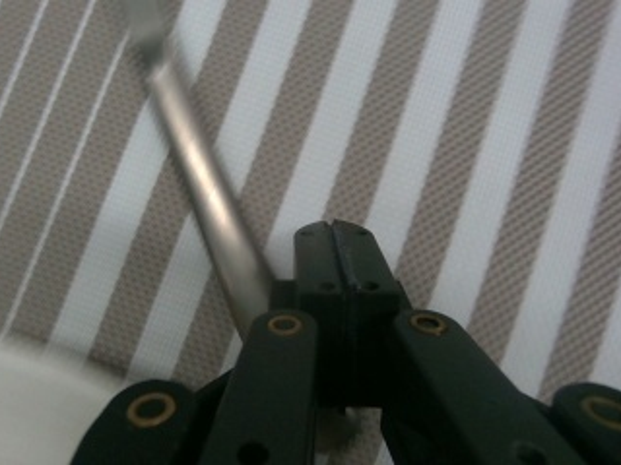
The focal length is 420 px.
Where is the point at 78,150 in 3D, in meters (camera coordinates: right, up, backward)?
(-0.063, 0.022, -0.110)

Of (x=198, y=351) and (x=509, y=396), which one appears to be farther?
(x=198, y=351)

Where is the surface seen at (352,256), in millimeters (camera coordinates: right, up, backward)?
(8, -5, -82)

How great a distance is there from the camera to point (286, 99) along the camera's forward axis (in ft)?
0.37

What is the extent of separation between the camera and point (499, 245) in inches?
4.41

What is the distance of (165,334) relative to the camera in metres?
0.11

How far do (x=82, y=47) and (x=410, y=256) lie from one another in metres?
0.10

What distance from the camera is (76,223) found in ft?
0.36

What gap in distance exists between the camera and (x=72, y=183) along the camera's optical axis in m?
0.11

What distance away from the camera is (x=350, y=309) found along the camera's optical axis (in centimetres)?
7.3

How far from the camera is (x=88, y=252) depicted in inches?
4.26

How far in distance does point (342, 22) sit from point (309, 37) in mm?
10

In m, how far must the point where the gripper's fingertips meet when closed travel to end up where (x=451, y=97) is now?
0.05

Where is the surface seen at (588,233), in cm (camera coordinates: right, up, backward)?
(7.2, 0.0, -11.2)

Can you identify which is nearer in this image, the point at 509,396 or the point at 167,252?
the point at 509,396

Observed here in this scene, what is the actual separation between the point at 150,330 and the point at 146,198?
0.113ft

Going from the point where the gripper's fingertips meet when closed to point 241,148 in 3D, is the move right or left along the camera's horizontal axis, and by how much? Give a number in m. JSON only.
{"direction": "left", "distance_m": 0.022}

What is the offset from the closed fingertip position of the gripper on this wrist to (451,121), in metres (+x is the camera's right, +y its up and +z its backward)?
(0.034, 0.036, -0.001)

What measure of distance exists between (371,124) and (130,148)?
0.211ft

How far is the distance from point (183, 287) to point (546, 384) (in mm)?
95

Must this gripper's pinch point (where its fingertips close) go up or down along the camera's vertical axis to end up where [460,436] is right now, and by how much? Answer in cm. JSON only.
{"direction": "down", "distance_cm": 1.7}

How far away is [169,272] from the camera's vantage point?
108mm

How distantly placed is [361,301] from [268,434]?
1.21 inches

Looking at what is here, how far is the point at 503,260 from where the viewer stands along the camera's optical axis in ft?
0.37
